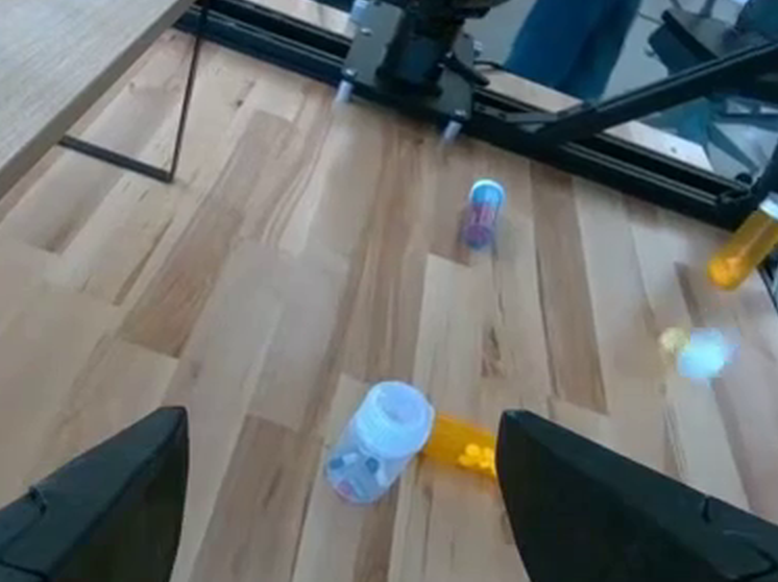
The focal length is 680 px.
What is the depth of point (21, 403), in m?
0.330
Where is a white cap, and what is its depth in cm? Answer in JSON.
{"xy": [395, 416], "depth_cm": 30.9}
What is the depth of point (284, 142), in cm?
55.3
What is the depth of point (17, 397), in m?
0.332
